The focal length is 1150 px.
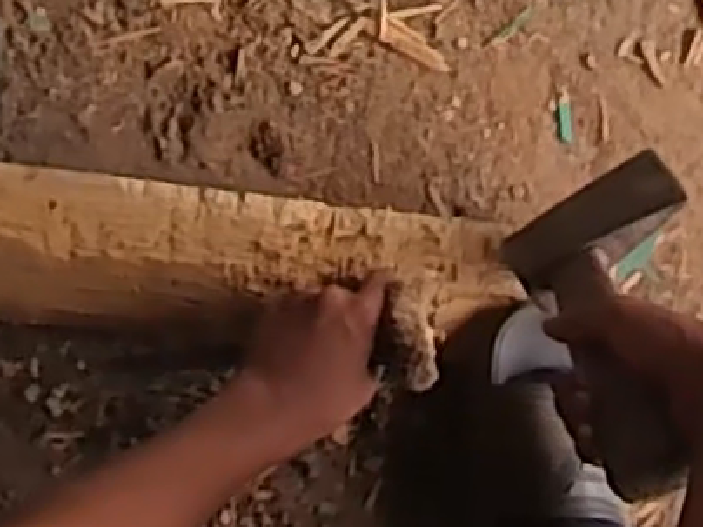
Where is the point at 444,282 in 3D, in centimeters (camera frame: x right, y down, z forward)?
(6.0, 1.2, 73.8)

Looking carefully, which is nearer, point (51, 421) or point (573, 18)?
point (51, 421)

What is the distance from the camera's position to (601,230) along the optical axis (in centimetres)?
68.0

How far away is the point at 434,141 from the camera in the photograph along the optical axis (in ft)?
2.60

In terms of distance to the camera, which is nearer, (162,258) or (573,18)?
(162,258)

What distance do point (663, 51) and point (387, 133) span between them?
0.21 m

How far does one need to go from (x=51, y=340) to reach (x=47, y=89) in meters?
0.16

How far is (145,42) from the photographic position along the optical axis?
0.77 metres

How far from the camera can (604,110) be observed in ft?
2.65

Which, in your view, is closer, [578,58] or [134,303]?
[134,303]

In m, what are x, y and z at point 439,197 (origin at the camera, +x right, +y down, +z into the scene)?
(0.060, -0.045, 0.788)

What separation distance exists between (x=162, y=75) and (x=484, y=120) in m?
0.22

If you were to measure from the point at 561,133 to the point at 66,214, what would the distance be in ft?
1.12

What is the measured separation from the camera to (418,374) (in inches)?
26.36

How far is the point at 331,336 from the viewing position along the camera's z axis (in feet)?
2.14

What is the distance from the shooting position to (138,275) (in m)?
0.72

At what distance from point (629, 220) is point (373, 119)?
20.0 centimetres

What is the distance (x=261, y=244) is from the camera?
0.72 meters

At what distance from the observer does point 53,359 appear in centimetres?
74.8

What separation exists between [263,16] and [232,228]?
0.16m

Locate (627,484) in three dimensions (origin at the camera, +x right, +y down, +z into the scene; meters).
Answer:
(0.128, 0.103, 0.531)
